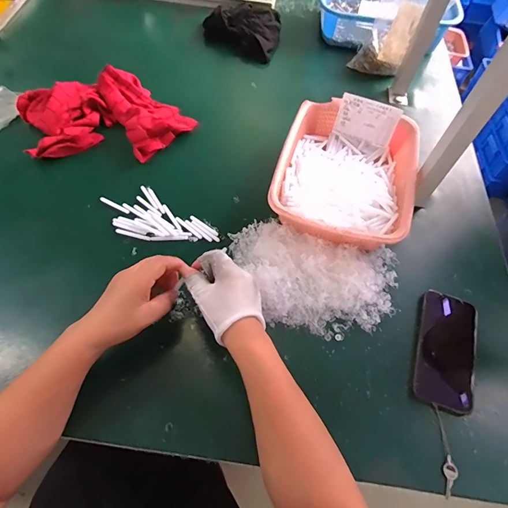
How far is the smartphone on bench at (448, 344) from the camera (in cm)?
47.7
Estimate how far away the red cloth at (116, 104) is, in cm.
65.9
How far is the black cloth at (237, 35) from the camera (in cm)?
86.8
